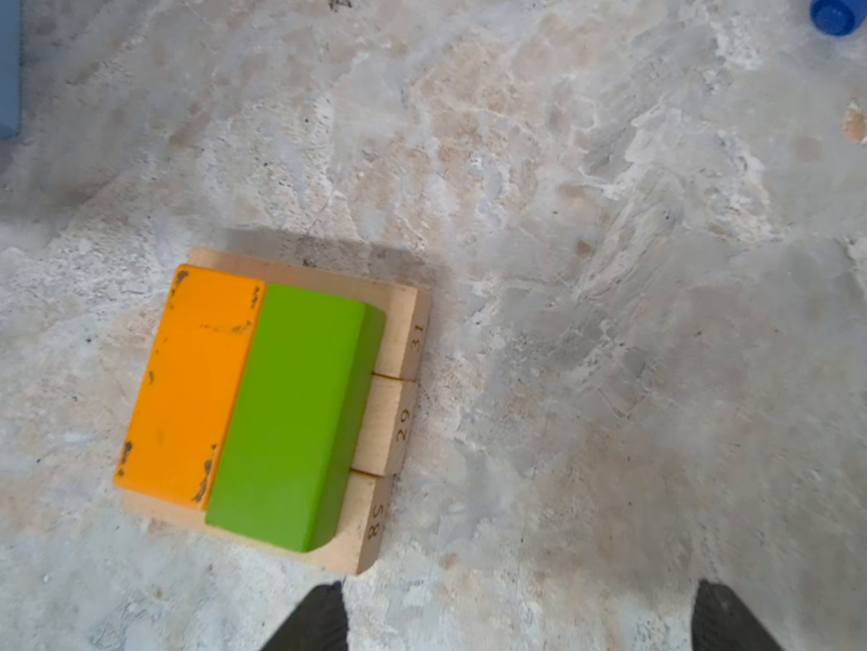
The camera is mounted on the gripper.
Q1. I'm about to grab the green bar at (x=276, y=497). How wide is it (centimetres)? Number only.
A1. 3.2

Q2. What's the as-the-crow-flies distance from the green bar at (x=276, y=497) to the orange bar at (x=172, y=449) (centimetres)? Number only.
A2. 3.3

